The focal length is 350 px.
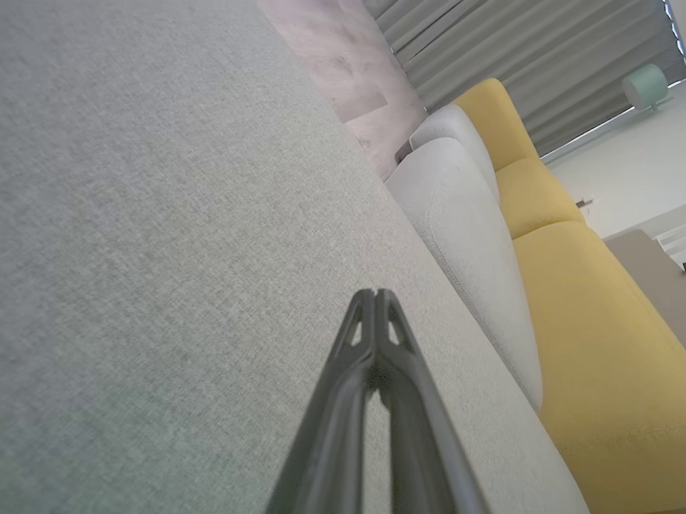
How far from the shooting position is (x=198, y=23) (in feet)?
0.84

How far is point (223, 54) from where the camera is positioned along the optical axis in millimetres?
260

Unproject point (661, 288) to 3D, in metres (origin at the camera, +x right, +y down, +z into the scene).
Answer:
(1.241, 0.122, 1.230)

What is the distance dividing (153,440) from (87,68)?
0.540 ft

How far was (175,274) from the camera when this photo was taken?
15.2cm

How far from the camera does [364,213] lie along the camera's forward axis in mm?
312

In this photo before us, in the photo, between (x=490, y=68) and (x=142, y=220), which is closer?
(x=142, y=220)

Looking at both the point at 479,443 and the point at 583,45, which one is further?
the point at 583,45

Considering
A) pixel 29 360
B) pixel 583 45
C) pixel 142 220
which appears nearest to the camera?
pixel 29 360

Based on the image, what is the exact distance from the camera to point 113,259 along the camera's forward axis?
137mm

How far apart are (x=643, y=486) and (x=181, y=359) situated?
39.33 inches

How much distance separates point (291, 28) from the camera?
1450 mm

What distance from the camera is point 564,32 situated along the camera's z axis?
279.8cm

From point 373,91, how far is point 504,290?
1.67 metres

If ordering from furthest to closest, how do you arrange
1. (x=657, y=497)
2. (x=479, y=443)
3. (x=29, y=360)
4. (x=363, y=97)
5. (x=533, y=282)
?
(x=363, y=97) → (x=533, y=282) → (x=657, y=497) → (x=479, y=443) → (x=29, y=360)

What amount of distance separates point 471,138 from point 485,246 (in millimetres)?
1419

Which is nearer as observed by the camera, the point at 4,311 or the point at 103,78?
the point at 4,311

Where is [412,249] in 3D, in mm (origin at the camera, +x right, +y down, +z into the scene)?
(75, -8, 371)

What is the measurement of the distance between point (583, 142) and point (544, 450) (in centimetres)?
336.0

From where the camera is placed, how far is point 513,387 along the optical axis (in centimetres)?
44.5

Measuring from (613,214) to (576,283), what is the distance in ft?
3.47

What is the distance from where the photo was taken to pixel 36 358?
109 millimetres

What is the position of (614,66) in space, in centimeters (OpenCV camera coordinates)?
(231.6, -164.2, 279.0)
